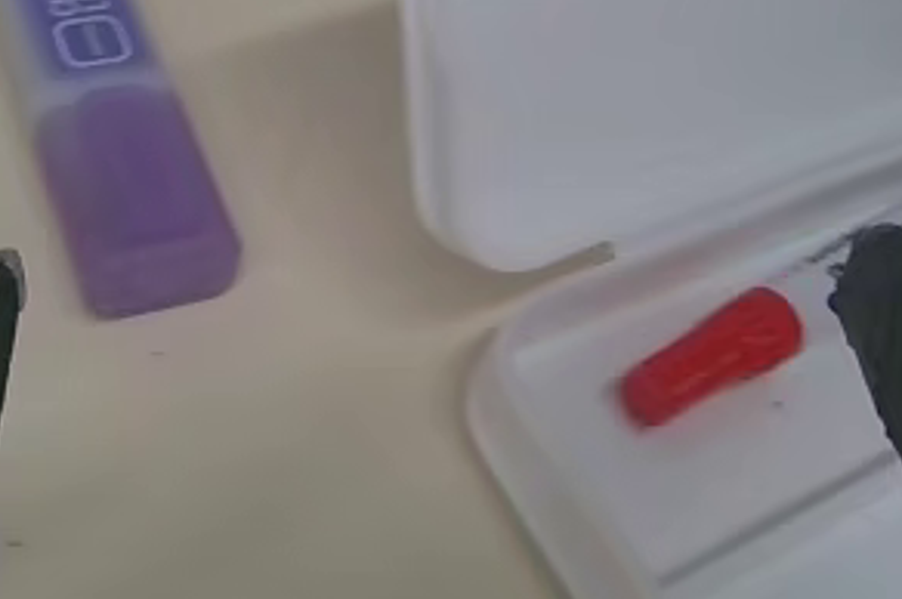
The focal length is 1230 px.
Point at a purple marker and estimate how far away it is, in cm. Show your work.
Location: (97, 72)
Opposite edges: (16, 96), (152, 52)
Size in pixels = sqrt((152 - 16)^2 + (96 - 52)^2) = 143 px
Actual size: about 2.5 cm
Distance from the camera = focal length * actual size / size in pixels = 1230 * 2.5 / 143 = 21.5 cm
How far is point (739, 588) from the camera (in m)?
0.191
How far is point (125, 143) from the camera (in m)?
0.205
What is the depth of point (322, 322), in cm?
21.5
